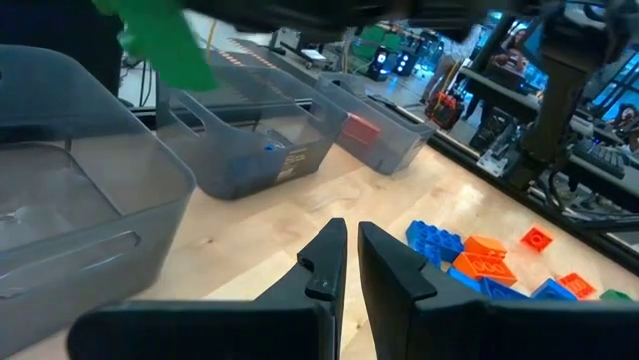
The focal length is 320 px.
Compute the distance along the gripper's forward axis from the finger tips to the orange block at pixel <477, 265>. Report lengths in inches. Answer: 8.3 in
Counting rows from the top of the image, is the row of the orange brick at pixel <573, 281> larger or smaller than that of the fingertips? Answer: larger
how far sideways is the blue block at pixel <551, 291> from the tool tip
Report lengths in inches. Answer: 9.9 in to the right
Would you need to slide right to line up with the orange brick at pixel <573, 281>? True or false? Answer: true
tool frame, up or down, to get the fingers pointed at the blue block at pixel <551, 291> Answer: down
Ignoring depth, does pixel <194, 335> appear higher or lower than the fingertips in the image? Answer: lower
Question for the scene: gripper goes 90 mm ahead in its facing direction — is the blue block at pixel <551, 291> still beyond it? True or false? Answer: true
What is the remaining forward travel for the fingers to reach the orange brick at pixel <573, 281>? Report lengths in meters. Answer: 0.245 m
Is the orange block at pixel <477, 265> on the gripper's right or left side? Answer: right
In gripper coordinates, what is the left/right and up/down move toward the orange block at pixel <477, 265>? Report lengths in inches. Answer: 6.4 in to the right / 6.0 in down
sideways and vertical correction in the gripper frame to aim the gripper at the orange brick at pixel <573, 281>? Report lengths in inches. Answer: 12.2 in to the right / 7.9 in down
